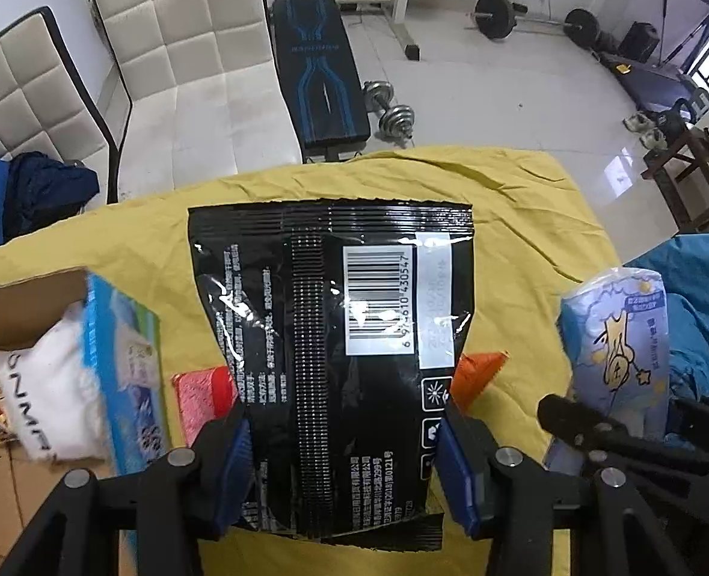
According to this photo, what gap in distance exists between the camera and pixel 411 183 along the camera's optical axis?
15.12 inches

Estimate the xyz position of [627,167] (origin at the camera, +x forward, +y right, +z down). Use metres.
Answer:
(1.437, 1.406, -0.614)

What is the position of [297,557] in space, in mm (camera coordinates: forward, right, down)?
(258, -48, 236)

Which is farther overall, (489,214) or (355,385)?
(489,214)

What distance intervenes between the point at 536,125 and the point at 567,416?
1707mm

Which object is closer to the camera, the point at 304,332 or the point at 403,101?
the point at 304,332

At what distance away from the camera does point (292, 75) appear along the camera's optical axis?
122.8cm

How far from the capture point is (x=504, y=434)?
0.980 feet

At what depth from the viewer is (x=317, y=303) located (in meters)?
0.10

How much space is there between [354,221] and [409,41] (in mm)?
1878

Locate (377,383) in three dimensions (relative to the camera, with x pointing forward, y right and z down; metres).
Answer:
(0.097, 0.006, 0.025)

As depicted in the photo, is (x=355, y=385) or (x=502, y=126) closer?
(x=355, y=385)

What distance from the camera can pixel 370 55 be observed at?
4.908 feet

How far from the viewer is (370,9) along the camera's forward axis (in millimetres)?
1642

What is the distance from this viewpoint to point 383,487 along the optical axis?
9.6 cm

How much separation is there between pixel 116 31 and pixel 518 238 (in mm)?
972

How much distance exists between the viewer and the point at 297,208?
0.318 feet

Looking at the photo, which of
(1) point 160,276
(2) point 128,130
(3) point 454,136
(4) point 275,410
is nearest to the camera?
(4) point 275,410

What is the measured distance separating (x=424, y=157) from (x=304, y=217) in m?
0.34

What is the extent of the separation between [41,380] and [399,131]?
4.137 ft

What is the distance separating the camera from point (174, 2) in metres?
0.60

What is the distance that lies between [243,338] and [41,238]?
1.405 ft

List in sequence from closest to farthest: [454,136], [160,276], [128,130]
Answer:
[160,276]
[128,130]
[454,136]
